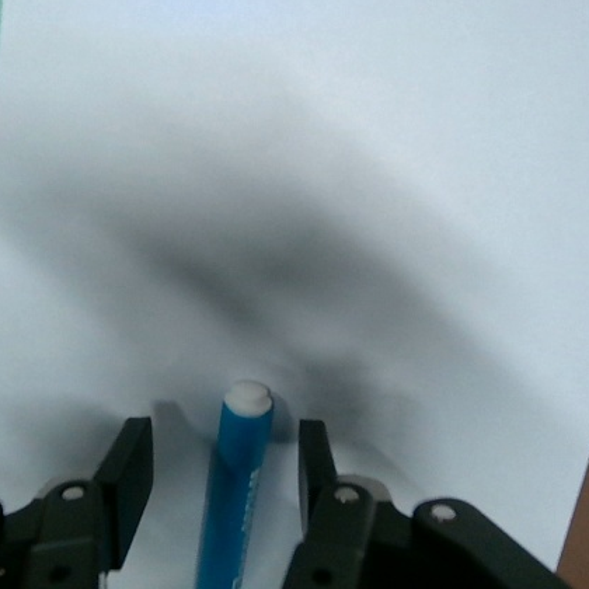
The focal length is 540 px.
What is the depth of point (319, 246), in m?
0.171
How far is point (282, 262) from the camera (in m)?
0.172
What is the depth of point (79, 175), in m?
0.170
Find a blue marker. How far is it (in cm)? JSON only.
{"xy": [237, 477], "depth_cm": 16.8}
